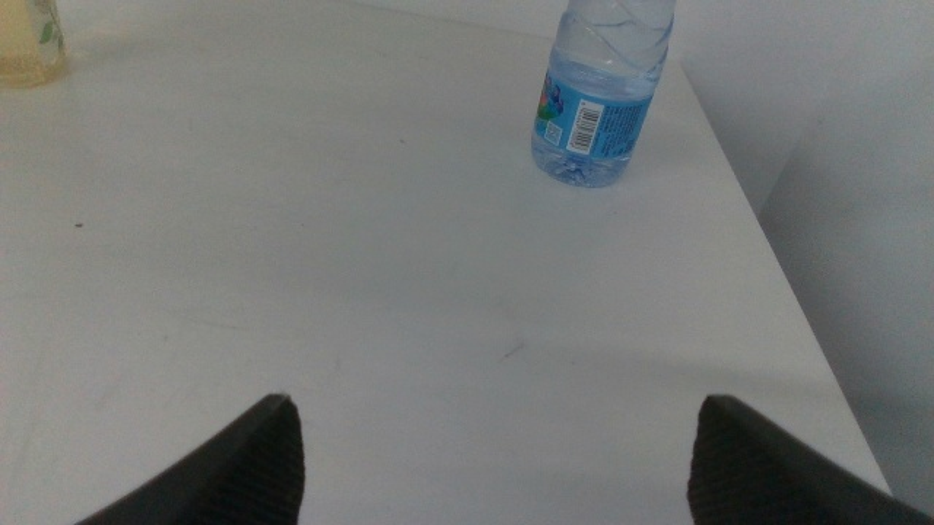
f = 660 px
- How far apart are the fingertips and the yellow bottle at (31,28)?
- 413 mm
